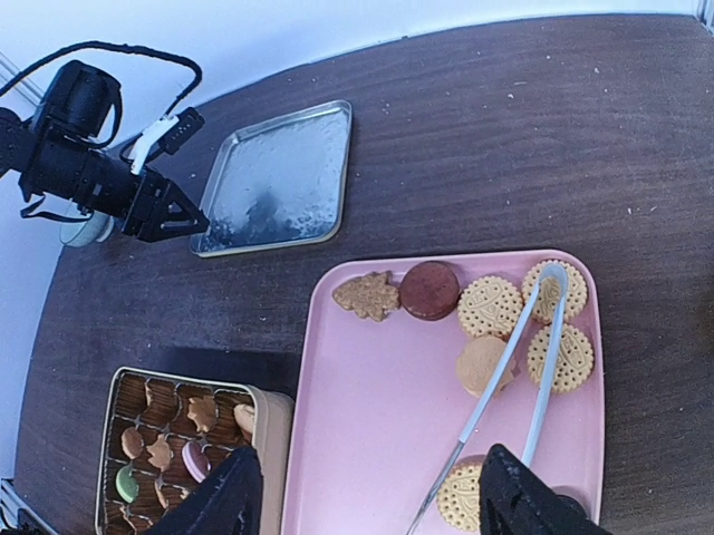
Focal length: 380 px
Prompt: quick one: gripper goes right, does it move toward the pink tray at pixel (383, 409)? True or false?
Response: true

Prompt: Which direction, right or left, would a robot push the pink tray at pixel (383, 409) to get it to the round tan cookie at pixel (576, 357)?
Response: right

